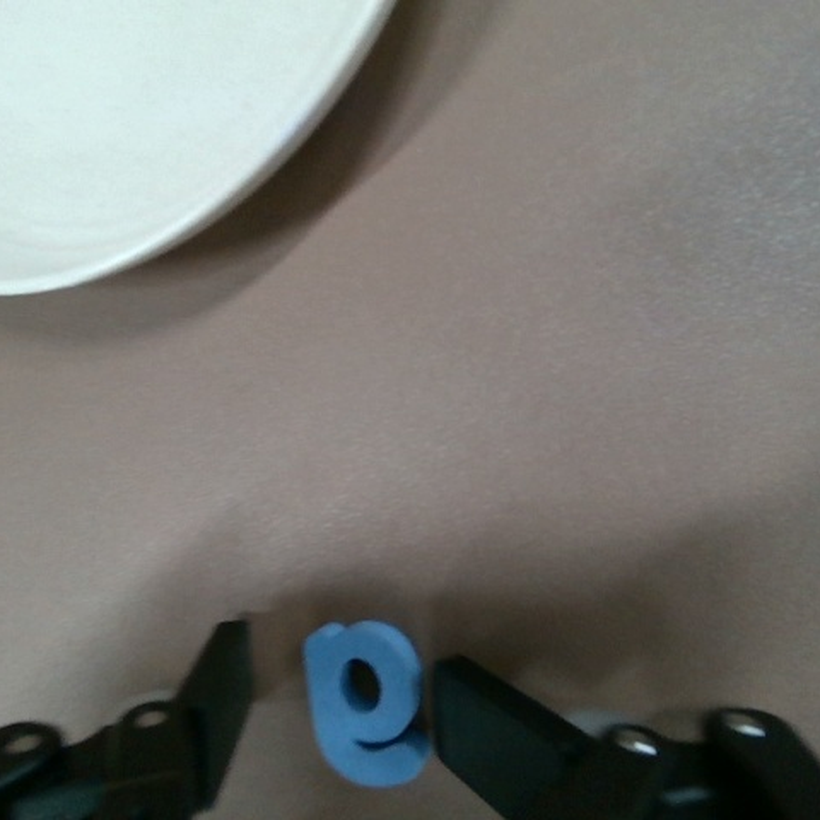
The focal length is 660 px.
Compared to 4 centimetres, is the small flat mid-blue foam letter wider? no
How far does the small flat mid-blue foam letter lie from the point of view of this shot (centimeters)? A rough figure will do. Say it as you would aloud. fourteen centimetres
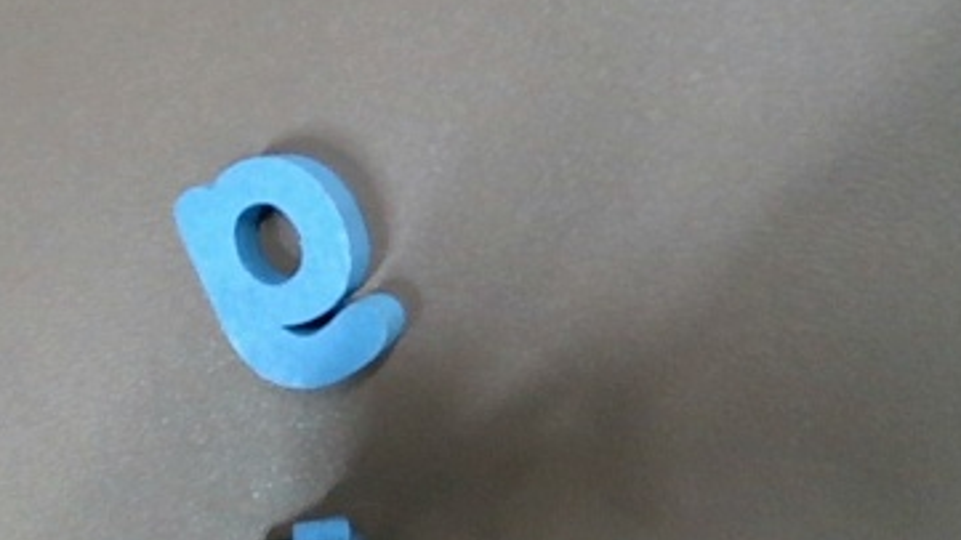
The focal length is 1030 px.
Compared to 4.3 centimetres, is the loose blue letter wider? no
How far does the loose blue letter lie from the point of view of this shot (centimeters)? A rough figure will do. Say it as you would aloud. fifteen centimetres
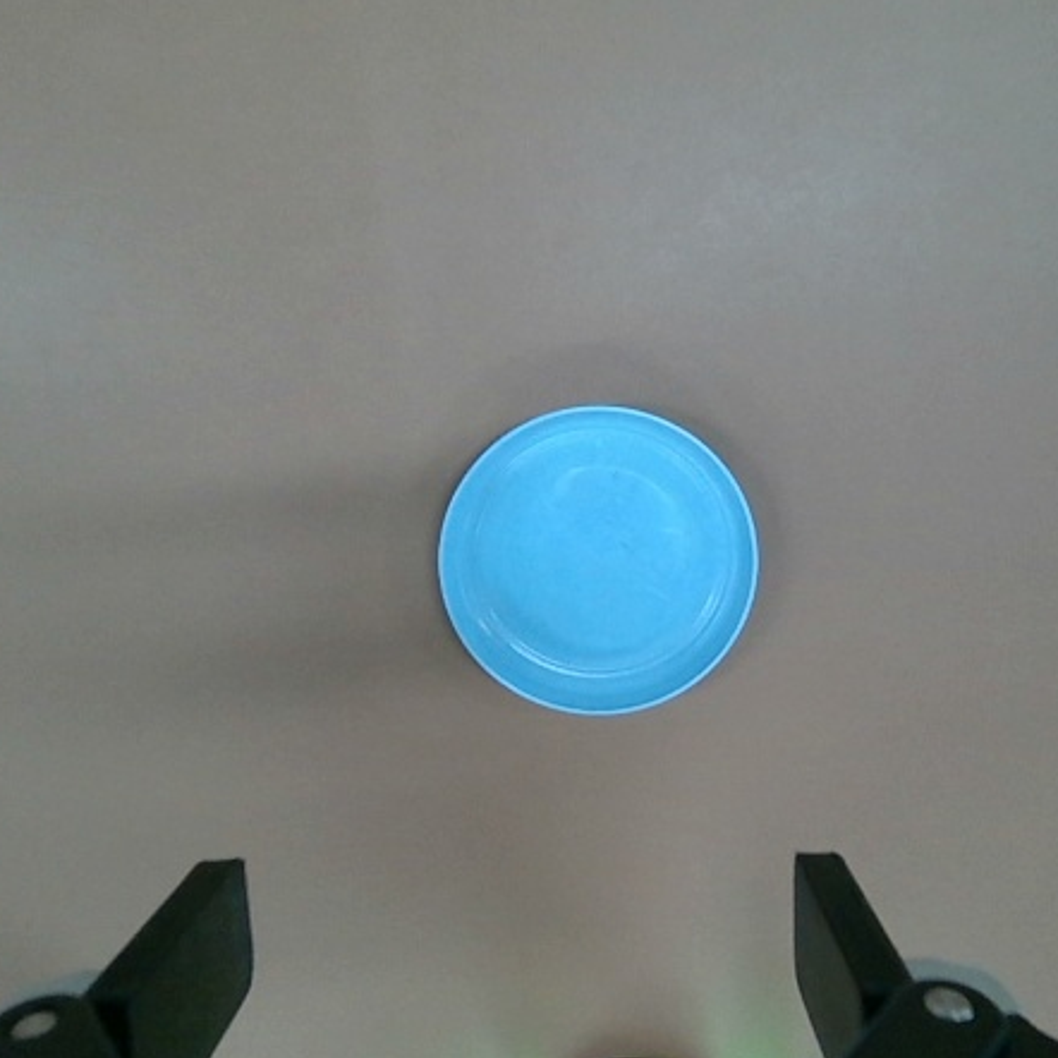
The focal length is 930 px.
Compared to 12 centimetres, is the blue plate wider? yes
How far does the blue plate lie from the point of view of this shot (centimeters)? A rough figure will do. Say it as you would aloud. fifty-nine centimetres
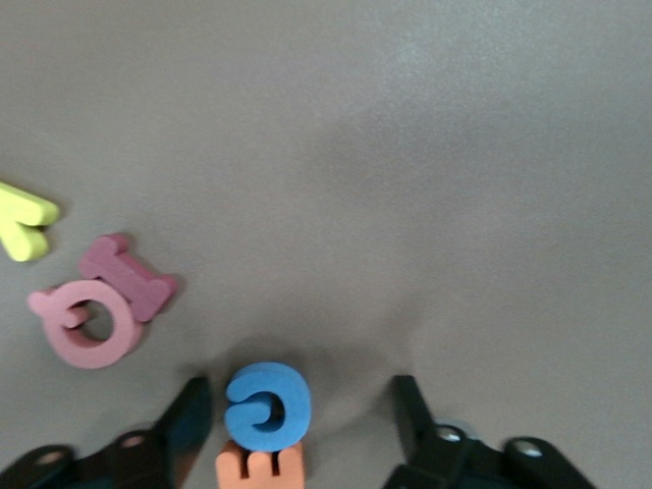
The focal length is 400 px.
Compared to 6 centimetres, is the blue letter seen at column 267, row 404 wider? no
How far does the orange letter seen at column 259, row 469 lie from the point of view of this shot (centimeters)? A rough figure will do. Say it as you would aloud. fourteen centimetres
